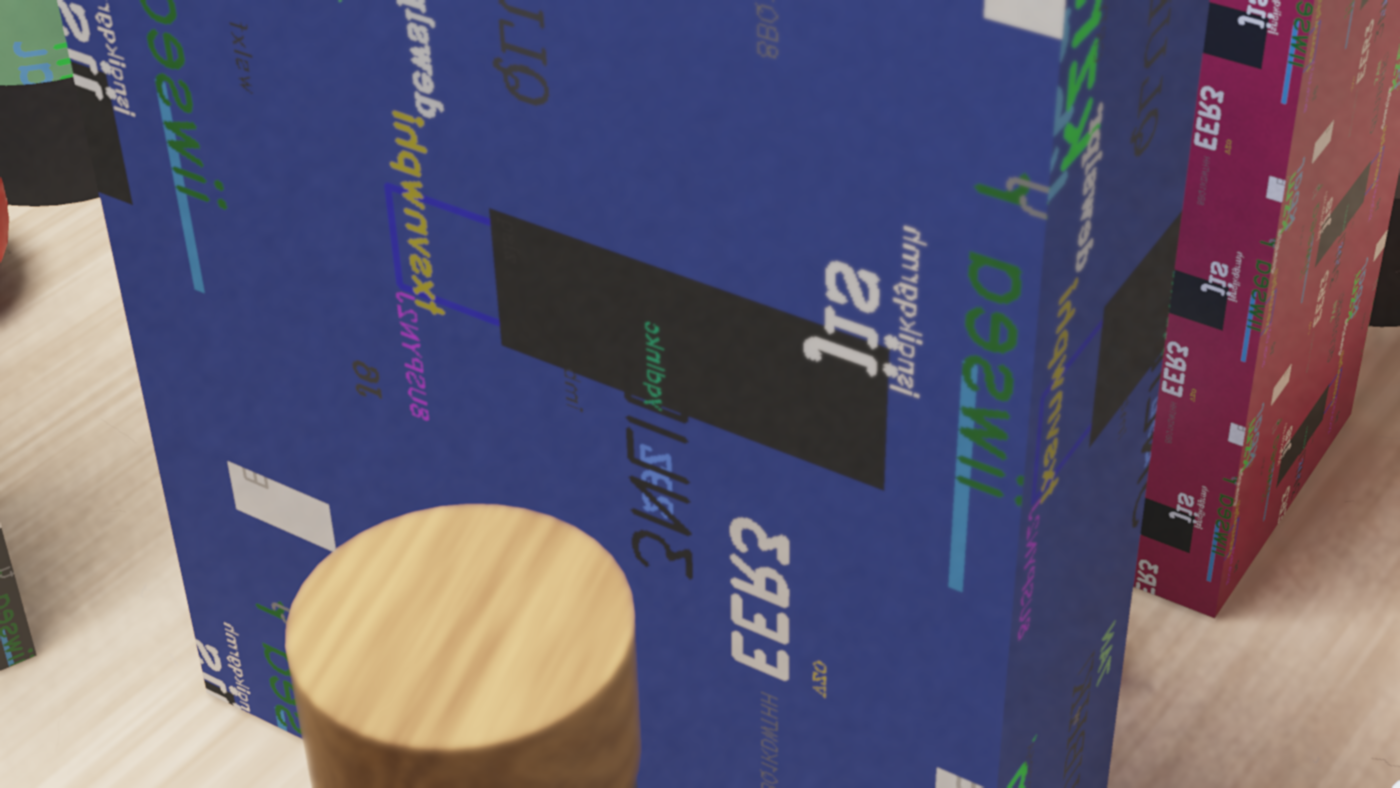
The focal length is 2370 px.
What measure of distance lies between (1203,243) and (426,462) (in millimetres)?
163

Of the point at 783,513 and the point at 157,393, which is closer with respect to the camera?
the point at 783,513

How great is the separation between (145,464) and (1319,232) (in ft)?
0.929

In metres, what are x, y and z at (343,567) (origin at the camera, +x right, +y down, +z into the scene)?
(-0.032, 0.015, 0.210)

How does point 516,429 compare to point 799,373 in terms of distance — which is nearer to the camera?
point 799,373

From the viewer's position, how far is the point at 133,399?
60.0 centimetres

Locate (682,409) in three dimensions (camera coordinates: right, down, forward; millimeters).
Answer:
(-3, 2, 381)

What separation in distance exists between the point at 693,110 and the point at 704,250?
0.080 feet

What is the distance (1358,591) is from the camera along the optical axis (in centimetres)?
53.7

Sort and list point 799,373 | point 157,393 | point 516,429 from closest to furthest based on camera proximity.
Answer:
point 799,373 → point 516,429 → point 157,393

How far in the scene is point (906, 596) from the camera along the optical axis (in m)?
0.377

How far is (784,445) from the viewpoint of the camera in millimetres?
373

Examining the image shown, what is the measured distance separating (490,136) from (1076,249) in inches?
3.74

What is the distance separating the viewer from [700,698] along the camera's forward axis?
1.383 ft

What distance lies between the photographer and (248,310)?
43.1 centimetres

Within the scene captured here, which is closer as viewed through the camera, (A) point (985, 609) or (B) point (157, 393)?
(A) point (985, 609)

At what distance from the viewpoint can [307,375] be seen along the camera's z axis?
432 mm

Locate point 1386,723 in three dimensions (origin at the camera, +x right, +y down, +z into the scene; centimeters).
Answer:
(14.6, 7.0, 50.5)

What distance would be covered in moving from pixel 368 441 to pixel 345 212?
0.051 metres

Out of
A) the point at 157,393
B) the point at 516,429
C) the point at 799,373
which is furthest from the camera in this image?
the point at 157,393

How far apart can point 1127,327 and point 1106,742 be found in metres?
0.109

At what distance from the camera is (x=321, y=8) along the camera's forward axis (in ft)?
1.230

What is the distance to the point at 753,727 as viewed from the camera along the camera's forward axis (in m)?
0.418
